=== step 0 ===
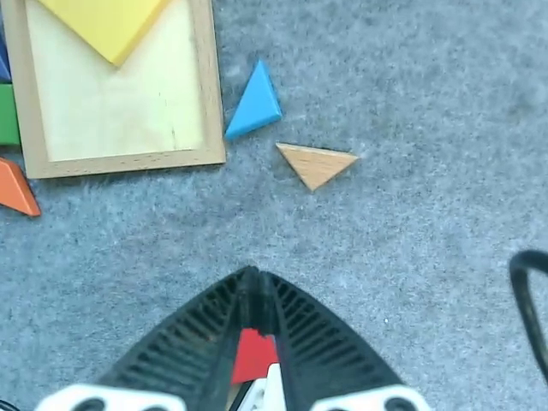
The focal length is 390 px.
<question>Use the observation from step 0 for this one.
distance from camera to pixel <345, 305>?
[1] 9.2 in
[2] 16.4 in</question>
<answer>[1] 9.2 in</answer>
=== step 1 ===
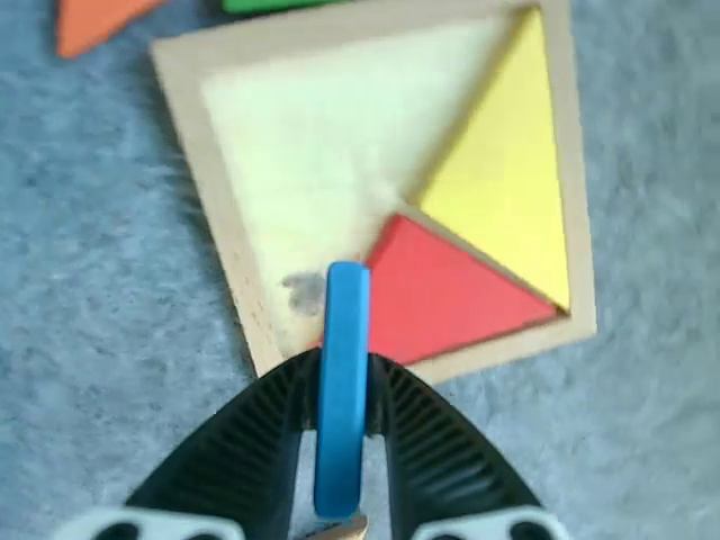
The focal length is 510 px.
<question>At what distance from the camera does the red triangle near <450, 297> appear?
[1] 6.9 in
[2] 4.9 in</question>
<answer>[1] 6.9 in</answer>
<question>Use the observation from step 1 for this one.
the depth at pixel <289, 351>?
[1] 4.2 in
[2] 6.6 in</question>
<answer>[2] 6.6 in</answer>
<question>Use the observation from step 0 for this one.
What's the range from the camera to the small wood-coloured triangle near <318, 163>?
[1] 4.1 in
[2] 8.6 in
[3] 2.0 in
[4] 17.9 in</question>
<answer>[2] 8.6 in</answer>
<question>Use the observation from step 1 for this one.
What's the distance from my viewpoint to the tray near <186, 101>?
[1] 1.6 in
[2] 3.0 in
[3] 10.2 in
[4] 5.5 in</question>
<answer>[4] 5.5 in</answer>
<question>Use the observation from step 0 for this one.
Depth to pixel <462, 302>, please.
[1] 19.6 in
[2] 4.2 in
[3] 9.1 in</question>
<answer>[3] 9.1 in</answer>
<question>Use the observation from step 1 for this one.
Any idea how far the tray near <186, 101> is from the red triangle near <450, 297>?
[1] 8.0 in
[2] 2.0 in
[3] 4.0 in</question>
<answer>[3] 4.0 in</answer>
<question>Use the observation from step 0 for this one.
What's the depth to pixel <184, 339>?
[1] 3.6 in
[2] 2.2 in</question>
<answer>[1] 3.6 in</answer>
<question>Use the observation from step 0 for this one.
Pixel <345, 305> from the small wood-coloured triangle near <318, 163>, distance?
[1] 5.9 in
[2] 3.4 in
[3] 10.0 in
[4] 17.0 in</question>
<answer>[2] 3.4 in</answer>
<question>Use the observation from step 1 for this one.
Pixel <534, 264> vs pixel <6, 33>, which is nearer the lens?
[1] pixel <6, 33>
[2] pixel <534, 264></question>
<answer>[1] pixel <6, 33></answer>
